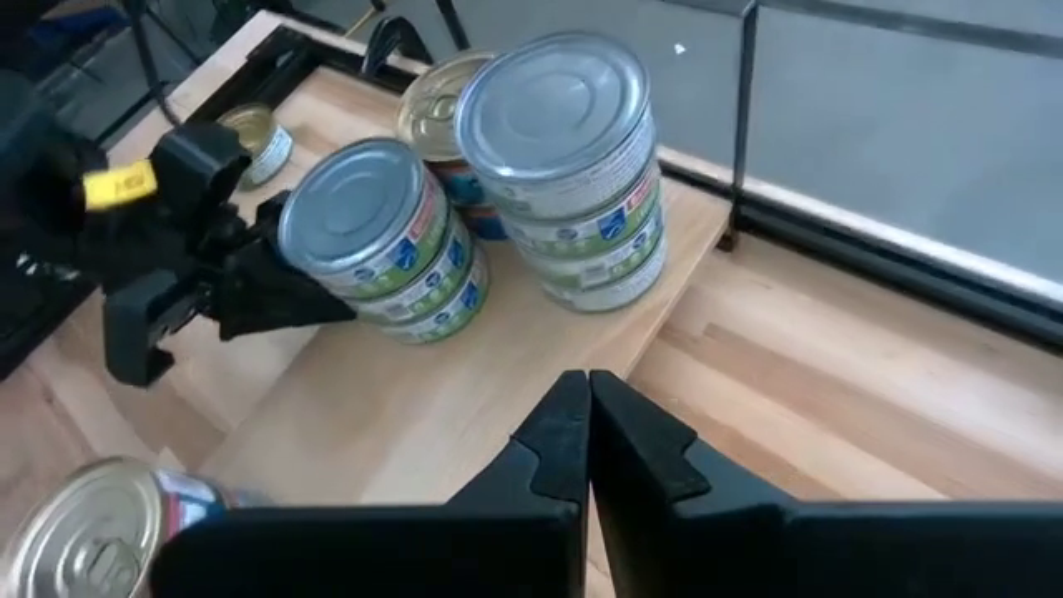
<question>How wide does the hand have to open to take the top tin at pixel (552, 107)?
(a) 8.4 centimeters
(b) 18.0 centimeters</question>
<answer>a</answer>
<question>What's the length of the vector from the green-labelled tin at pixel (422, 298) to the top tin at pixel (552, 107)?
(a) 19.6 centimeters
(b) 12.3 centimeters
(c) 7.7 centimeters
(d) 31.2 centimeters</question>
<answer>b</answer>
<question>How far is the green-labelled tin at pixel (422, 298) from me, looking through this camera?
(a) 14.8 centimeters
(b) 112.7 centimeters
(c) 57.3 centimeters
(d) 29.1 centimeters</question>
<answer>d</answer>
